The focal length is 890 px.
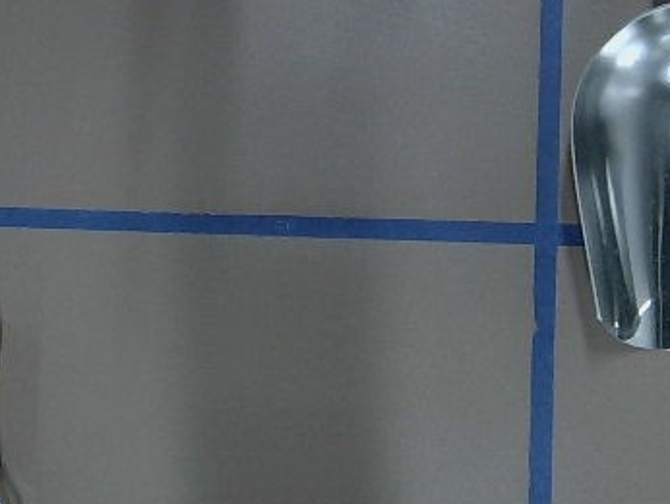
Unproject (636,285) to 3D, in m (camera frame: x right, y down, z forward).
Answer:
(0.126, 0.014, 0.382)

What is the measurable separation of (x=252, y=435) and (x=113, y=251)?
112 mm

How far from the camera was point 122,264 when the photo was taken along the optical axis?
433 mm

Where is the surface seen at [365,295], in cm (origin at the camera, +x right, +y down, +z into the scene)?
(1.4, 2.0, 42.1)

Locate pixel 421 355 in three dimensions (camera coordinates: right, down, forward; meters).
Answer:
(0.040, 0.048, 0.417)

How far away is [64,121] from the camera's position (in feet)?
1.44

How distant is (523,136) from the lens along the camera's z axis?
418mm

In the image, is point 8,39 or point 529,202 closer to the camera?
point 529,202

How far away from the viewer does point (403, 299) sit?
16.51 inches

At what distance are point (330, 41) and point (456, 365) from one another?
164mm

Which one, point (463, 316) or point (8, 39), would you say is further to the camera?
point (8, 39)

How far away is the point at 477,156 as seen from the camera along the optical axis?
41.9cm

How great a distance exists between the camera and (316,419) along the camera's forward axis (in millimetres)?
420

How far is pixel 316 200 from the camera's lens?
1.397 feet

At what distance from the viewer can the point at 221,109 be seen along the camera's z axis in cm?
43.2

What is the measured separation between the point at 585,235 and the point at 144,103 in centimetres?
21.7

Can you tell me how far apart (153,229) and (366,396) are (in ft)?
0.42

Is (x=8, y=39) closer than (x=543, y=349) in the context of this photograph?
No

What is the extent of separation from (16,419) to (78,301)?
0.213 ft

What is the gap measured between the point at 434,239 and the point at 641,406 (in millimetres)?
117

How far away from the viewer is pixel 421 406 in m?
0.42
